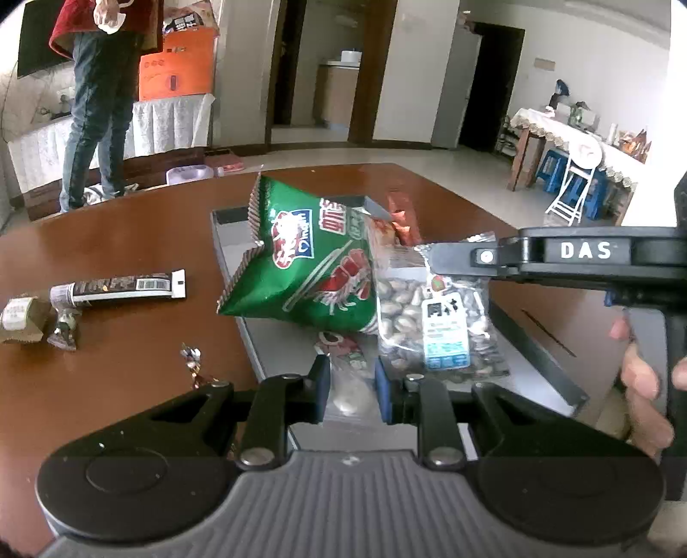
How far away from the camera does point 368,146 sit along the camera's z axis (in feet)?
8.63

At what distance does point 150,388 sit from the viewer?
16.6 cm

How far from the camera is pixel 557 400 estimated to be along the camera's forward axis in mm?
179

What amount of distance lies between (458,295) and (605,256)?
0.09 m

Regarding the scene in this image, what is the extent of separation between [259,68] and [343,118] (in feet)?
4.25

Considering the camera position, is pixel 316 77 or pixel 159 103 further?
pixel 316 77

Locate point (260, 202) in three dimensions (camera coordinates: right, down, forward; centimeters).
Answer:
(-4.9, -4.8, 17.3)

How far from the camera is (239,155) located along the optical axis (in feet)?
6.59

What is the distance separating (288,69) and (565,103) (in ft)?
10.83

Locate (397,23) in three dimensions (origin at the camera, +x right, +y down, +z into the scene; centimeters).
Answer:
(42.7, -220.6, 196.2)

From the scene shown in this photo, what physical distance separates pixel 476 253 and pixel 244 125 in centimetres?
222.3

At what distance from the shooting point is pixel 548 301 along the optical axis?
301 millimetres

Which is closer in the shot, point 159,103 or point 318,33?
point 159,103

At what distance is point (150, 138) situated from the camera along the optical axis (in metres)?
1.30

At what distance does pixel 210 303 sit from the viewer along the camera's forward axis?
0.777 feet

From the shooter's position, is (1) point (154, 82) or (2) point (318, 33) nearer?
(1) point (154, 82)

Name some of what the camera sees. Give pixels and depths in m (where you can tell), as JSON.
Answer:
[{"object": "white folding chair", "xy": [576, 180]}, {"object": "brown wooden table", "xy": [107, 258], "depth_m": 0.268}, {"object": "lace-covered side table", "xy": [554, 129]}]

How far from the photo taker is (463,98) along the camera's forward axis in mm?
2865
